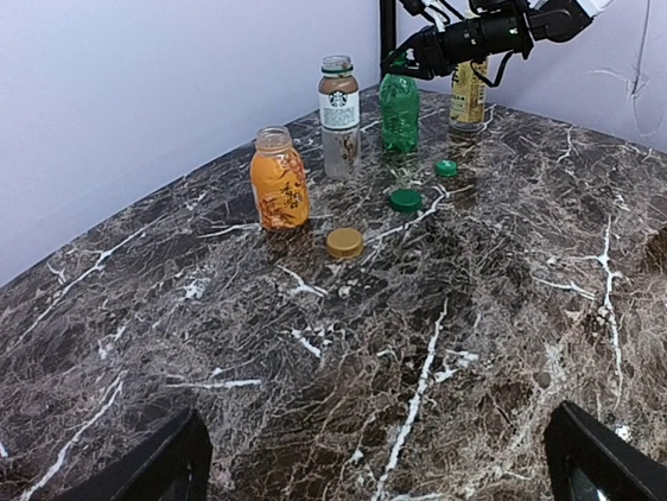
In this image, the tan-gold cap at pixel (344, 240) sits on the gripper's left.
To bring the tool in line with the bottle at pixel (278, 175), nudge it left.
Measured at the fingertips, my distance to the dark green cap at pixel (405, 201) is 419 millimeters.
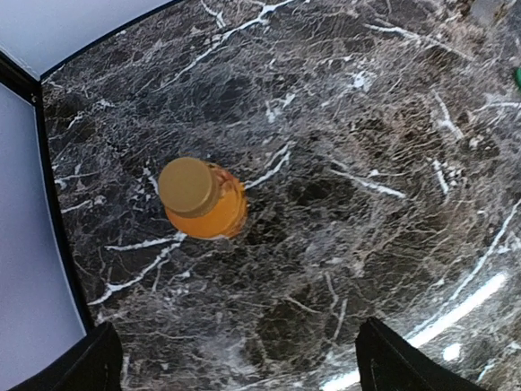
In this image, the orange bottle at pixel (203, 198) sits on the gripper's left.
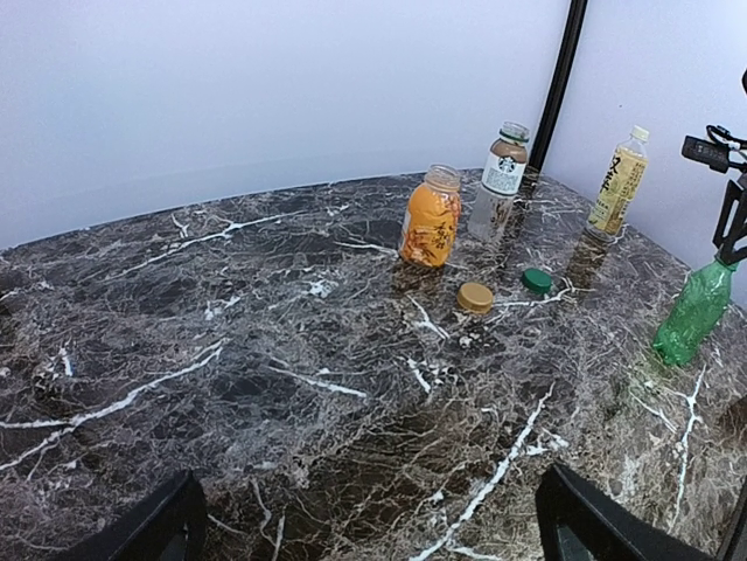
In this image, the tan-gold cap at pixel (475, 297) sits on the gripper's right.
